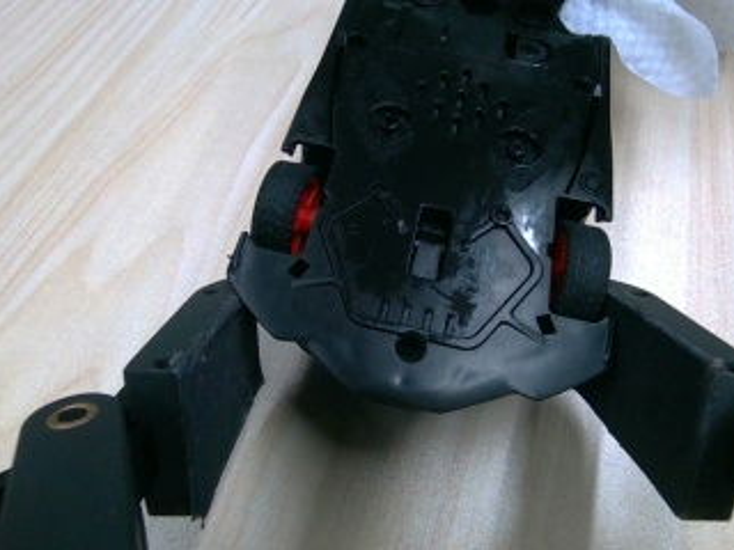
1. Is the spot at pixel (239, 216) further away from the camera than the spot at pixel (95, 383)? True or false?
True
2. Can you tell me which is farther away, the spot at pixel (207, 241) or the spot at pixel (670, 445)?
The spot at pixel (207, 241)
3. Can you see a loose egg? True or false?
False
